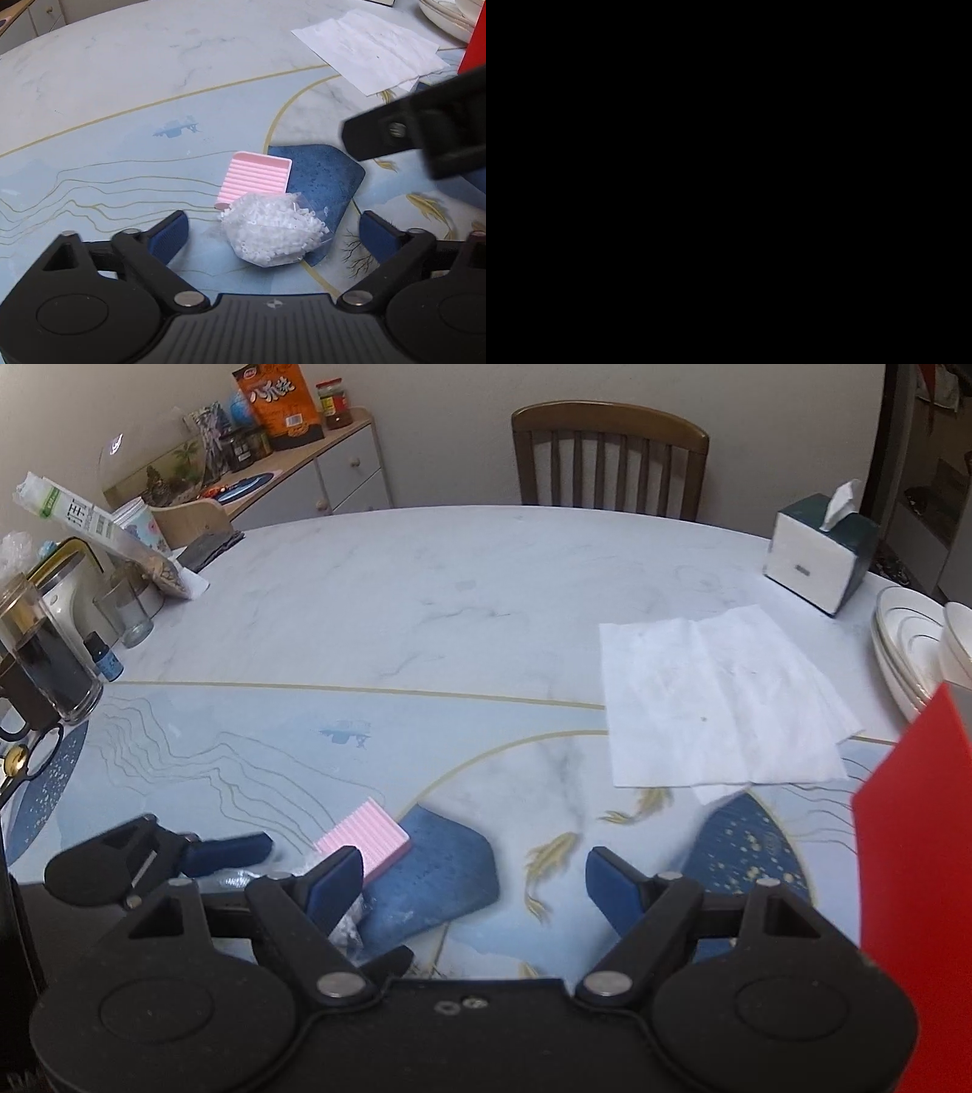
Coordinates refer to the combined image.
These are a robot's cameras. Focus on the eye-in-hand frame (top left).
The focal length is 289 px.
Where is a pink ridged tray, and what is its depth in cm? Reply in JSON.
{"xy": [255, 176], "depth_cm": 19.4}
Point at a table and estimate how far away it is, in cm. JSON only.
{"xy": [123, 62], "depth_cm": 29.4}
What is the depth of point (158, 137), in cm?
21.8
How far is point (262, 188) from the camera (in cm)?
18.5
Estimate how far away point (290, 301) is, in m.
0.060
